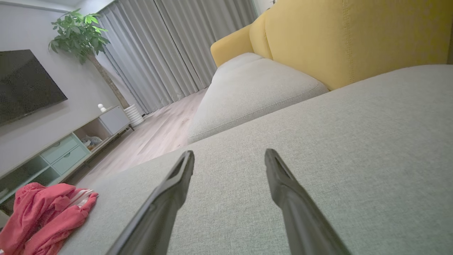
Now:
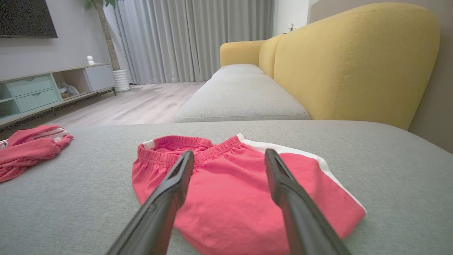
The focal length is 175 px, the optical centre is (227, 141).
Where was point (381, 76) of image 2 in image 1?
[394, 12]
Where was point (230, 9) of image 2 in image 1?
[207, 8]
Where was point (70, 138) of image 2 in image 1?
[96, 196]
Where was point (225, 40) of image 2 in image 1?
[213, 40]
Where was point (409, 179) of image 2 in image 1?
out of view
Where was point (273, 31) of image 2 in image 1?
[256, 12]
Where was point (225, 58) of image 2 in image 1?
[218, 57]
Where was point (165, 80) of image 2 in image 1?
[172, 100]
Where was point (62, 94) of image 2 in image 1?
[88, 147]
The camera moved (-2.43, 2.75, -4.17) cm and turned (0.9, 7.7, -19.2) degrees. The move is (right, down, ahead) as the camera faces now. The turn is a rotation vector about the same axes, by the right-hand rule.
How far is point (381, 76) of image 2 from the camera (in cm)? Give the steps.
Match in image 1: (394, 12)
Lens distortion: too large to triangulate
Estimated depth: about 50.9 cm
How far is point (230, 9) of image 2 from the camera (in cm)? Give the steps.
Match in image 1: (207, 8)
Lens distortion: small
Corrected for the turn = (207, 8) rotated by (-0.9, -7.7, 19.2) degrees = (228, 8)
Shift in x = 228 - 230 = -2 px, too small to triangulate
Estimated depth: about 312.9 cm
